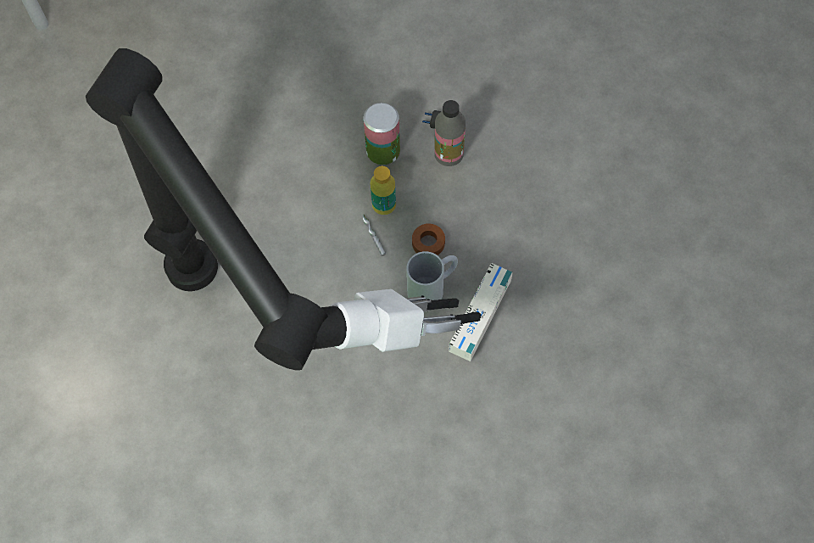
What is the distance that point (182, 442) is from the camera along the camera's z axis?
1.82 metres

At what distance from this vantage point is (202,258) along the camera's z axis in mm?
1913

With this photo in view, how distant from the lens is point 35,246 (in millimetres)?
1984

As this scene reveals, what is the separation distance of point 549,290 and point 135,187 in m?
0.82

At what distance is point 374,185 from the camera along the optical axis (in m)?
1.93

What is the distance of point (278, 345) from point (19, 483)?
2.283ft

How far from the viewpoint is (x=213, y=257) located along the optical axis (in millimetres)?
1931

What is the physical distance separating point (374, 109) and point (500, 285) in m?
0.40

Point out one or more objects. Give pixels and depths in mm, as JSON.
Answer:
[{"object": "box", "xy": [484, 305], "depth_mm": 1879}, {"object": "bottle", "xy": [382, 191], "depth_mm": 1928}]

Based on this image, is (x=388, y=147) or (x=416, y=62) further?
(x=416, y=62)

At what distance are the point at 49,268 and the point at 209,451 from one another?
1.569ft

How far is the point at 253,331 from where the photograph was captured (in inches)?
74.96

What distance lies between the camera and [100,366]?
1.88m

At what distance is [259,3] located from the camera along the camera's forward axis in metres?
2.23

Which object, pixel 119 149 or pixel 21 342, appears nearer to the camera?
pixel 21 342

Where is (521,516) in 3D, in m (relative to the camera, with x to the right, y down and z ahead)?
(0.189, 0.406, 1.754)

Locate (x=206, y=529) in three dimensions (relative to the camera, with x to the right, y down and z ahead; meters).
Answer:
(-0.333, 0.427, 1.752)

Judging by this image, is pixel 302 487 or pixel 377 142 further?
pixel 377 142
